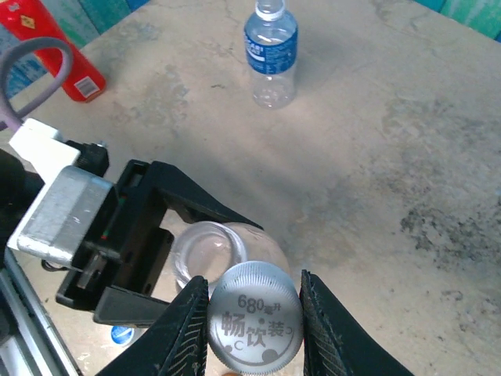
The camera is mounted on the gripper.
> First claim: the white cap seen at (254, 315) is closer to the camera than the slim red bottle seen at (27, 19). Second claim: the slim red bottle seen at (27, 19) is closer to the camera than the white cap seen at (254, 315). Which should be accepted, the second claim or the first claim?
the first claim
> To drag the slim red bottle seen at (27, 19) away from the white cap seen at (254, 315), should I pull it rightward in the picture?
no
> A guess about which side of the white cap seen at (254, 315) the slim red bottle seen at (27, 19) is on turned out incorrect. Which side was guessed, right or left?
right
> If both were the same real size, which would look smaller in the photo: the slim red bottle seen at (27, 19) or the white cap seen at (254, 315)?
the slim red bottle
